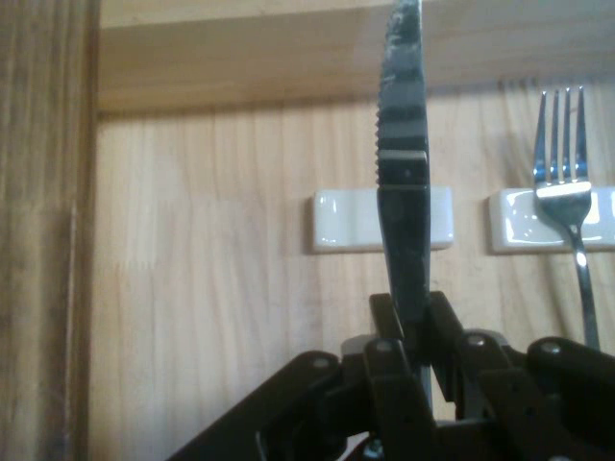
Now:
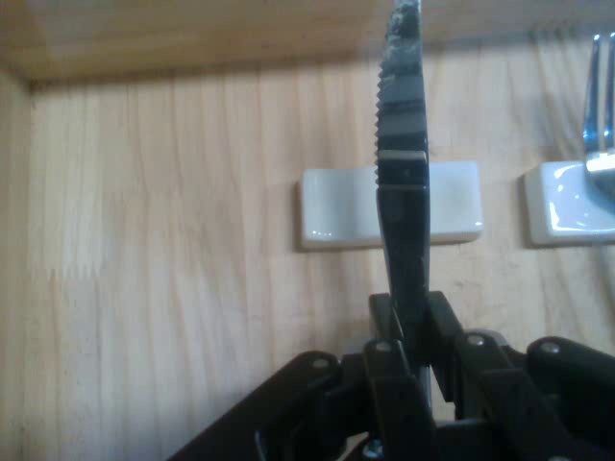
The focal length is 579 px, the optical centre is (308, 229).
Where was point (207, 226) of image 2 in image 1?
[238, 232]
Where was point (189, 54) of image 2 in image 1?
[227, 95]
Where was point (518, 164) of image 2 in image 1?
[484, 188]
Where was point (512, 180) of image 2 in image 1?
[479, 200]
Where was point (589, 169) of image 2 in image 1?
[538, 195]
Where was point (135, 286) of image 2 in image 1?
[182, 278]
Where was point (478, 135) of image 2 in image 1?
[454, 165]
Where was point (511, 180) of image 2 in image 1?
[478, 200]
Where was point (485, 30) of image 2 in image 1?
[463, 80]
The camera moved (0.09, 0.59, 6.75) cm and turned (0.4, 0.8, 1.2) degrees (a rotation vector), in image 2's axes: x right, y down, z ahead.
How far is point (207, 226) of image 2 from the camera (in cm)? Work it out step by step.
Match in image 1: (238, 232)
Lens distortion: small
With the camera's turn undone = (238, 232) rotated by (-0.4, -0.8, -1.2) degrees = (230, 238)
Disparity in x = 230 - 207 = 23 px
Pixels from centre = 230 - 308 = -78 px
Depth = (focal length * move right - pixels from centre * move ahead) / disparity = (579 * 0.09 - (-78) * 6.75) / 23 = (52.11 - (-526.5)) / 23 = 578.61 / 23 = 25.2 cm
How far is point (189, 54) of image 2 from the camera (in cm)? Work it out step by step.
Match in image 1: (227, 95)
Lens distortion: small
With the camera's turn undone = (227, 95) rotated by (-0.4, -0.8, -1.2) degrees = (216, 101)
Disparity in y = 101 - 54 = 47 px
Pixels from centre = 101 - 229 = -128 px
Depth = (focal length * move down - pixels from centre * move ahead) / disparity = (579 * 0.59 - (-128) * 6.75) / 47 = (341.61 - (-864)) / 47 = 1205.61 / 47 = 25.7 cm
